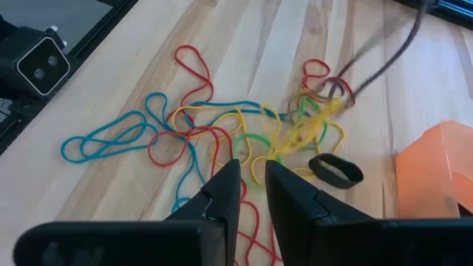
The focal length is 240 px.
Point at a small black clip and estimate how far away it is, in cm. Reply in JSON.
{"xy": [335, 171], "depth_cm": 24.9}
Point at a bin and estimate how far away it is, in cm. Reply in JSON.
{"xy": [436, 171], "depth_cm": 22.3}
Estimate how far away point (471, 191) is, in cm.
28.2
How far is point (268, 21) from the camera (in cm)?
36.4
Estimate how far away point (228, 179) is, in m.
0.082
